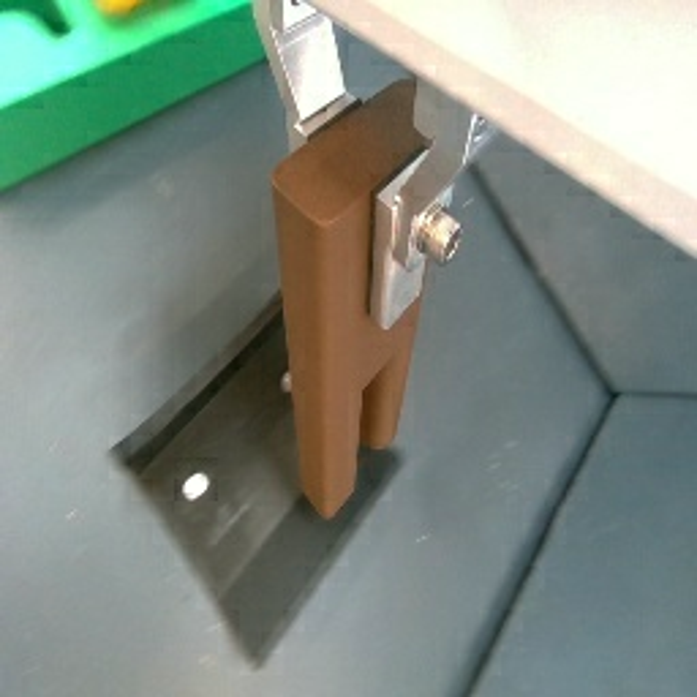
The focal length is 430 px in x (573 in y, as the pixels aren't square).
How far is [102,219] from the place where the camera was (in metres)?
0.268

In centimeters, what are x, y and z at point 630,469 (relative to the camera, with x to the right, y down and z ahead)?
(23.2, 7.3, 33.6)

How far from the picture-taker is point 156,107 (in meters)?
0.291

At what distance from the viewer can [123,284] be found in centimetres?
26.4

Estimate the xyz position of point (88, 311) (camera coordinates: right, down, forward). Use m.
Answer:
(-0.152, -0.017, 0.254)

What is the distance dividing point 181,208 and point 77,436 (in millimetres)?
126

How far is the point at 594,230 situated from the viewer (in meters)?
0.356

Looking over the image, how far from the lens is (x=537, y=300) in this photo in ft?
1.246

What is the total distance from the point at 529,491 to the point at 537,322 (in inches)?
4.42

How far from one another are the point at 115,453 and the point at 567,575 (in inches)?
11.83

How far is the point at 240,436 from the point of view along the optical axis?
263 mm

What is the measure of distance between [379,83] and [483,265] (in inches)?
5.91

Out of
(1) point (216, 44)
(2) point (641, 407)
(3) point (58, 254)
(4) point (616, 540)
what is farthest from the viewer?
(2) point (641, 407)

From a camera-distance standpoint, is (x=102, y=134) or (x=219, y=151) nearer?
(x=102, y=134)

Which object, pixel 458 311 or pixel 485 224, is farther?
pixel 485 224

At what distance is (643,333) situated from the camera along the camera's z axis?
36.0cm

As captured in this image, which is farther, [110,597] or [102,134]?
[102,134]

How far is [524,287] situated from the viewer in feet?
1.238

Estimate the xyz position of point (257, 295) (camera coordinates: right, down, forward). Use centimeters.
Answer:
(-5.7, -2.7, 29.3)

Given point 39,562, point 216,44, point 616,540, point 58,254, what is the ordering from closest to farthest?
1. point 39,562
2. point 58,254
3. point 216,44
4. point 616,540

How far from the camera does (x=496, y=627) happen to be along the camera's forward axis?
0.990 feet

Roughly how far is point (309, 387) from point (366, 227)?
0.060m

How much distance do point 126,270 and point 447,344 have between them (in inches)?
9.20
